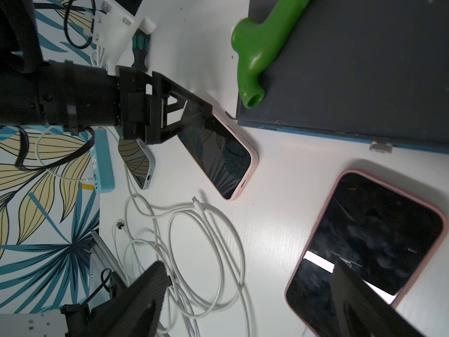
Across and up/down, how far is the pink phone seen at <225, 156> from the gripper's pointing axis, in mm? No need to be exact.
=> 30 mm left, then 25 mm down
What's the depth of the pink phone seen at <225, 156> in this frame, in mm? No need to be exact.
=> 256 mm
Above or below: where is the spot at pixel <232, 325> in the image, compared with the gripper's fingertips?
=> below
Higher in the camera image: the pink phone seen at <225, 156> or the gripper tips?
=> the pink phone seen at <225, 156>
